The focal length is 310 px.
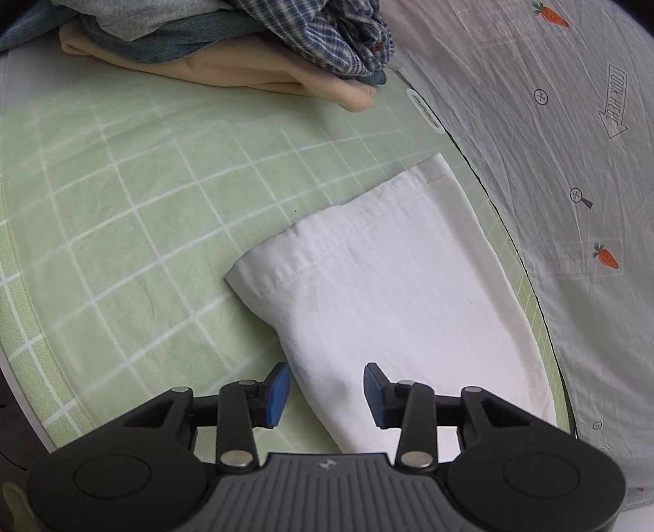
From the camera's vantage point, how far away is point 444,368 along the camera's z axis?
26.7 centimetres

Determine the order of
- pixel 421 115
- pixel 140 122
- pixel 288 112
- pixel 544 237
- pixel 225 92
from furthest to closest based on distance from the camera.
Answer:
pixel 544 237 → pixel 421 115 → pixel 288 112 → pixel 225 92 → pixel 140 122

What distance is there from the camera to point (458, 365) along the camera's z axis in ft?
0.919

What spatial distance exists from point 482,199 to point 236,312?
1.494 feet

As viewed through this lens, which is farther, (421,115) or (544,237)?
(544,237)

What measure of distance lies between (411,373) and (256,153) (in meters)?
0.213

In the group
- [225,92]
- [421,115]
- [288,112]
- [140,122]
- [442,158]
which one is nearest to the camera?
[140,122]

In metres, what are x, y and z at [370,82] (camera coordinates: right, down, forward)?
(0.057, -0.273, 0.306)

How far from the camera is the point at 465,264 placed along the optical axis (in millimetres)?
326

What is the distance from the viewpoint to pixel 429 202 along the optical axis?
0.994ft

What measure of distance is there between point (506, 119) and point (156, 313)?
0.579 m

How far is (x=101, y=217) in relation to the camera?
136 millimetres

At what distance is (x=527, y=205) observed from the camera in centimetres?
46.3

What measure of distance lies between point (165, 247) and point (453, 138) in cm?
49.0

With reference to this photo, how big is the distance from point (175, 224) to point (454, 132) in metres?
0.493

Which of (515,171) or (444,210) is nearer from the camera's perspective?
(444,210)

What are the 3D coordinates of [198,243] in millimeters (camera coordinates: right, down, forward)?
(-75, -35, 168)

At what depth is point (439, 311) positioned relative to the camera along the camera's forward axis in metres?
0.280

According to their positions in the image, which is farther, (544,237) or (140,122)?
(544,237)

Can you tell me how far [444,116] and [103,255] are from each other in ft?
1.767

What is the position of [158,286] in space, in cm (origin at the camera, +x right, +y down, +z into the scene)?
(-9.1, -0.9, 15.0)

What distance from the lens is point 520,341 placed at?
349 millimetres

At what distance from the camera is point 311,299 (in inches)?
6.94
